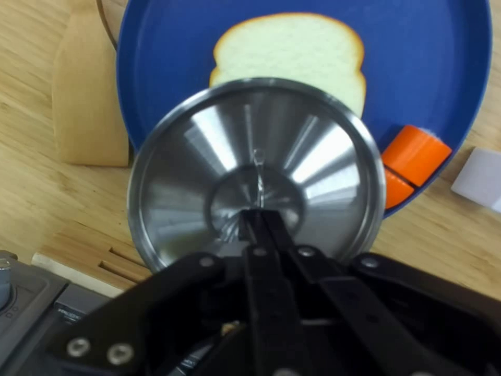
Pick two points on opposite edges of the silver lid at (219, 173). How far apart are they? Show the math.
Physical size ≈ 11.4 cm
Edge pixels: (129, 180), (381, 163)
Size in the image = √((381 - 129)² + (180 - 163)²) = 253 px
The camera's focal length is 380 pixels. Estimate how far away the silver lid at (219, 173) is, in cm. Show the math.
Depth = focal length × physical size / size in the image = 380 × 11.4 / 253 = 17.1 cm
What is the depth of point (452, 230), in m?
0.30
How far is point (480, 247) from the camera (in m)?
0.30
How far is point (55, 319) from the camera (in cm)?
25.0
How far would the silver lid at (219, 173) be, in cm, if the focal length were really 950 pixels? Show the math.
Depth = focal length × physical size / size in the image = 950 × 11.4 / 253 = 42.8 cm
